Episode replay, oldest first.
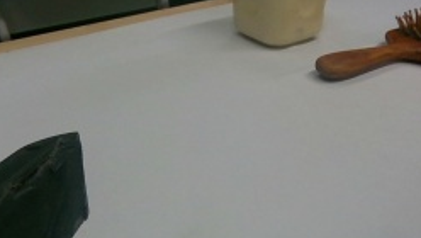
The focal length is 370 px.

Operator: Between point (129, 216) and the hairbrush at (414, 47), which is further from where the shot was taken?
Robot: hairbrush at (414, 47)
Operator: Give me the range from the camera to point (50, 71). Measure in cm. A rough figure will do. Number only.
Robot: 35
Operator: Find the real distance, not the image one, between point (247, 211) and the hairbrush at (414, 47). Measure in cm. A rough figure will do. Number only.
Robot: 27
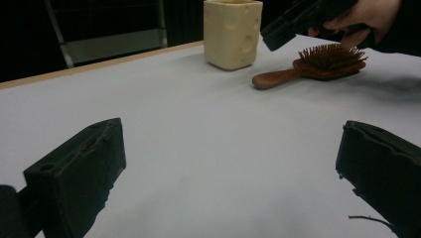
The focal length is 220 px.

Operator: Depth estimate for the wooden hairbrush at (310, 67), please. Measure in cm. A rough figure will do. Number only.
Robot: 37
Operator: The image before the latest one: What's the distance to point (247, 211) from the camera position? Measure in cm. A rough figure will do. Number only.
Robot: 19
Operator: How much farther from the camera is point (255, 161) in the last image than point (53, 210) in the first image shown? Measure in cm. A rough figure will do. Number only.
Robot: 13
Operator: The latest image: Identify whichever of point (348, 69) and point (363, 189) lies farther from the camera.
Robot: point (348, 69)
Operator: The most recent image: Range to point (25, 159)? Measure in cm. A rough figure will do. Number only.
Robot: 20
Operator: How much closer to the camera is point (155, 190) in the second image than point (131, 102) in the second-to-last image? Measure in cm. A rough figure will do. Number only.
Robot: 12
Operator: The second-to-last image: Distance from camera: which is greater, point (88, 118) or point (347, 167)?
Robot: point (88, 118)
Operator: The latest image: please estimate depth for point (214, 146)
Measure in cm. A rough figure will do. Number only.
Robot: 22
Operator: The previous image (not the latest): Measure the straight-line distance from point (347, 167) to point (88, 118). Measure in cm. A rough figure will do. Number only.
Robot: 19
